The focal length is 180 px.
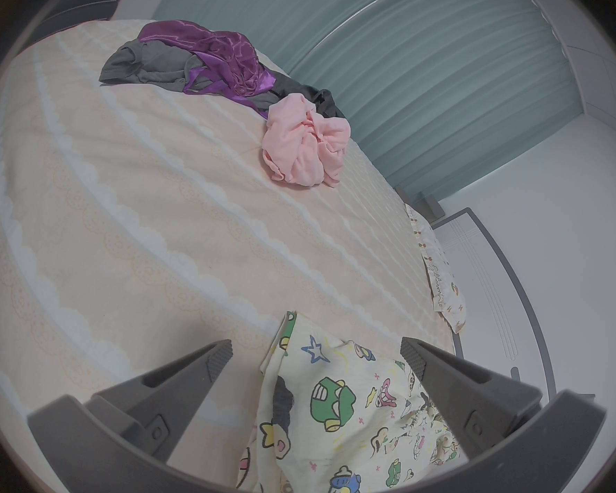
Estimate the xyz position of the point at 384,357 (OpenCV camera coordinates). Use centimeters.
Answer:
(11.3, 16.4, 22.7)

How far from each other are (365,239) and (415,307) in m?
0.251

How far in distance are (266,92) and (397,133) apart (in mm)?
1266

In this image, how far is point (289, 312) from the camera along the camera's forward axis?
15.9cm

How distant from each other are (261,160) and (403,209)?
1.010 meters

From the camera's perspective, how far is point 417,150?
120.3 cm

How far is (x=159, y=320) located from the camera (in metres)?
0.089

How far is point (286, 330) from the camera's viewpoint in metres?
0.142

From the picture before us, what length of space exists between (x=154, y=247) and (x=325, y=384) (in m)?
0.172

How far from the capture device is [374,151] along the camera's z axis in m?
1.294

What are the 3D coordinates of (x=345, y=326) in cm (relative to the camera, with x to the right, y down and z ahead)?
(4.5, 9.7, 20.4)

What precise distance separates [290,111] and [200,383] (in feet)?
0.971

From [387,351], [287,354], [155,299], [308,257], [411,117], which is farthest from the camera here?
[411,117]

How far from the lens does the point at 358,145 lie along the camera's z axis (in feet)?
4.238

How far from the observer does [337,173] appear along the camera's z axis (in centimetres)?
33.3

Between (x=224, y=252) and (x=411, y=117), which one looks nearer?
(x=224, y=252)

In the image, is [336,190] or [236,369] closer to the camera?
[236,369]

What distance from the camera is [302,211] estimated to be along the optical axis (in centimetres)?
24.7

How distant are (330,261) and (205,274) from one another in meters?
0.158

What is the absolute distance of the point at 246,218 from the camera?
177 millimetres

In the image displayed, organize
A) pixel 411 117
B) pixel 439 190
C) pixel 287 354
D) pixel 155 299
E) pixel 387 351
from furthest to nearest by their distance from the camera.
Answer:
pixel 439 190, pixel 411 117, pixel 387 351, pixel 287 354, pixel 155 299

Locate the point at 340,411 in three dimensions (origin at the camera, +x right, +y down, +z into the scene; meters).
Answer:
(0.027, 0.143, 0.119)

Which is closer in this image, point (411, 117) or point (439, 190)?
point (411, 117)
